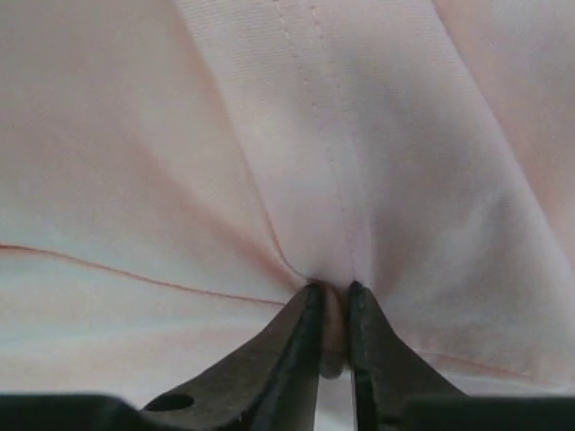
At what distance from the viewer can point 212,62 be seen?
125 millimetres

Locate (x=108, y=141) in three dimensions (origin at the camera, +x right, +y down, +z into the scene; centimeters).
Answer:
(-4.2, -1.7, 13.9)

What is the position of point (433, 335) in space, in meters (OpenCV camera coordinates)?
(0.038, 0.032, 0.144)

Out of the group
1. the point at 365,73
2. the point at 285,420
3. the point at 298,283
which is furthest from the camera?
the point at 298,283

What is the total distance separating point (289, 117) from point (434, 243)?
0.046 m

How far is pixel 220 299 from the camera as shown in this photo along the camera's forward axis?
15.0cm

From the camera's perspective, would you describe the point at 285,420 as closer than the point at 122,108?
Yes

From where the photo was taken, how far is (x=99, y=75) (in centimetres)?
13.3

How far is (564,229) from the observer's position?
0.137 meters

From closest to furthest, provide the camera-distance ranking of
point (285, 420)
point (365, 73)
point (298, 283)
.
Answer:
point (285, 420)
point (365, 73)
point (298, 283)

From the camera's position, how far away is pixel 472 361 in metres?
0.147

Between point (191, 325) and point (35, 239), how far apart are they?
44mm

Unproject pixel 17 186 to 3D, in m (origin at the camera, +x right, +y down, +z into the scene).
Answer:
(-0.064, -0.007, 0.144)

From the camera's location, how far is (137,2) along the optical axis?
0.125 meters

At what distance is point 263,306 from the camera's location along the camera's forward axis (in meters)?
0.150

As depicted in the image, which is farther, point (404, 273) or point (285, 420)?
point (404, 273)

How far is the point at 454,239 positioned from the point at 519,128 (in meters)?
0.030

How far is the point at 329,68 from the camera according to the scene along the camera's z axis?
119mm

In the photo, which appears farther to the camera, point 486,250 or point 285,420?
point 486,250

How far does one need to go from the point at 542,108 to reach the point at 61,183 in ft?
0.380

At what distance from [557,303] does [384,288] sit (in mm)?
44

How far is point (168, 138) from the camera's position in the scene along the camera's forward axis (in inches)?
5.40

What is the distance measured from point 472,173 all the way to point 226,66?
5.9 centimetres
